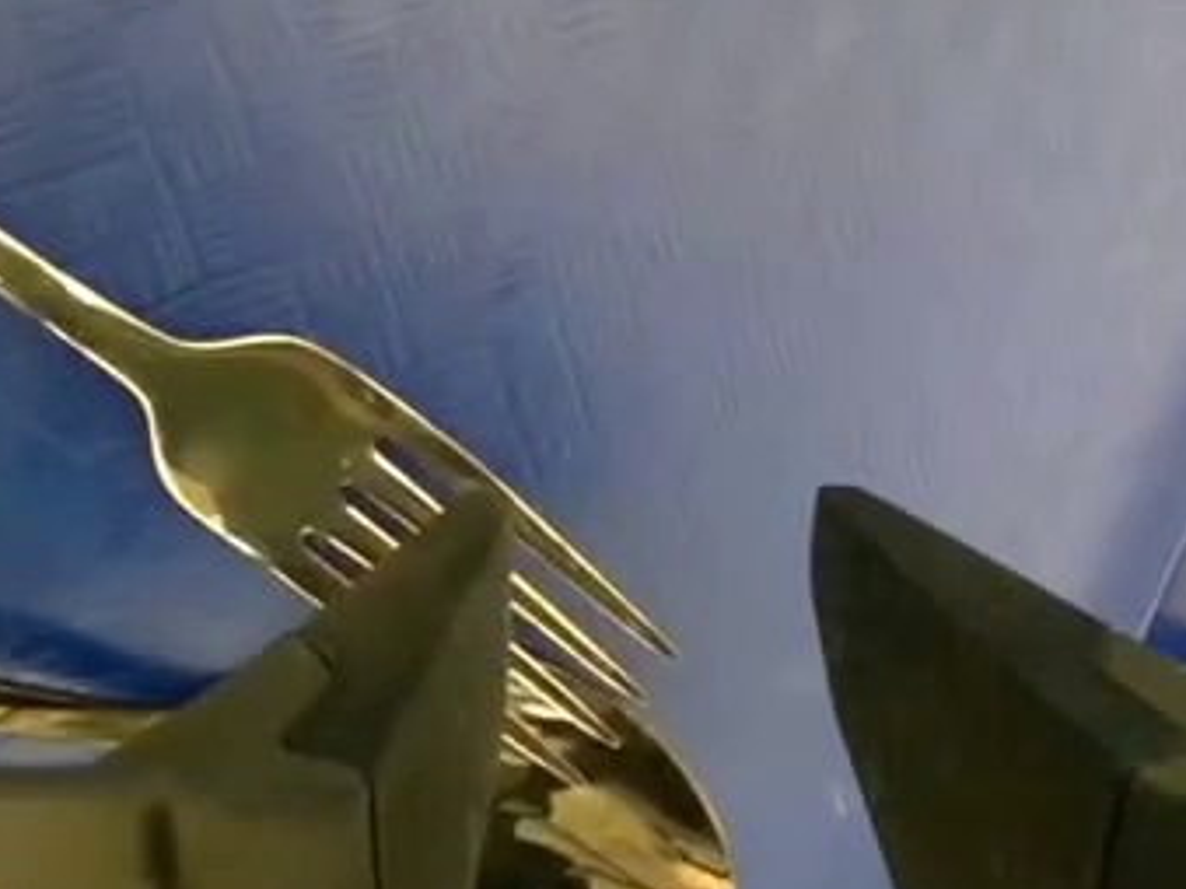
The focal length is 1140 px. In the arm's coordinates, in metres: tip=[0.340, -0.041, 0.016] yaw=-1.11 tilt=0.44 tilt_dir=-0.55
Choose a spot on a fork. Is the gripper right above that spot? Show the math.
Fork: at (246, 435)
Spot straight below the gripper: (567, 478)
Error right in the image ≈ -0.035 m
Error up in the image ≈ 0.008 m
Image right, in the arm's axes = (cos(yaw), sin(yaw)) = (cos(-1.11), sin(-1.11)) = (0.445, -0.896)
Image up, in the arm's axes = (-sin(yaw), cos(yaw)) = (0.896, 0.445)
Move = error right * image right + error up * image up = -0.035 * (0.445, -0.896) + 0.008 * (0.896, 0.445) = (-0.008, 0.035) m
New position = tip + move = (0.340, -0.041) + (-0.008, 0.035) = (0.332, -0.006) m
Distance to move = sqrt((-0.008)^2 + 0.035^2) = 0.036 m
Lined up (within 0.02 m)? 0.036 >= 0.02, so no
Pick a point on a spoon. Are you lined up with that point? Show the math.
Spoon: at (596, 859)
Spot straight below the gripper: (567, 478)
Error right in the image ≈ 0.002 m
Error up in the image ≈ -0.045 m
Image right, in the arm's axes = (cos(yaw), sin(yaw)) = (cos(-1.11), sin(-1.11)) = (0.445, -0.896)
Image up, in the arm's axes = (-sin(yaw), cos(yaw)) = (0.896, 0.445)
Move = error right * image right + error up * image up = 0.002 * (0.445, -0.896) + (-0.045) * (0.896, 0.445) = (-0.039, -0.022) m
New position = tip + move = (0.340, -0.041) + (-0.039, -0.022) = (0.301, -0.063) m
Distance to move = sqrt((-0.039)^2 + (-0.022)^2) = 0.045 m
Lined up (within 0.02 m)? 0.045 >= 0.02, so no
